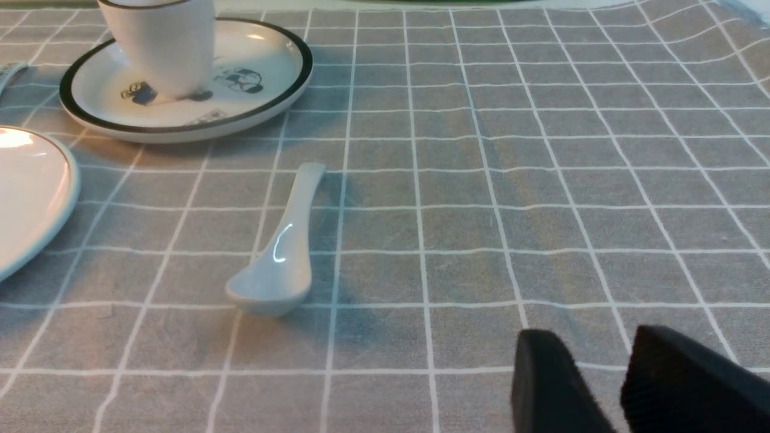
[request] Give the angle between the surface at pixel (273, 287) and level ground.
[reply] 16 degrees
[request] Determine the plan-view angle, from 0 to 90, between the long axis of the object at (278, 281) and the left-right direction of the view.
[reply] 78 degrees
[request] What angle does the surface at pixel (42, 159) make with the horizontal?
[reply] 18 degrees
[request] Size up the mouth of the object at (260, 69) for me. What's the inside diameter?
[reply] 17.0 cm
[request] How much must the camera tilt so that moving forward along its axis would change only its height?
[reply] 48 degrees
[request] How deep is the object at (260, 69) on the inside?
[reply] 1.8 cm
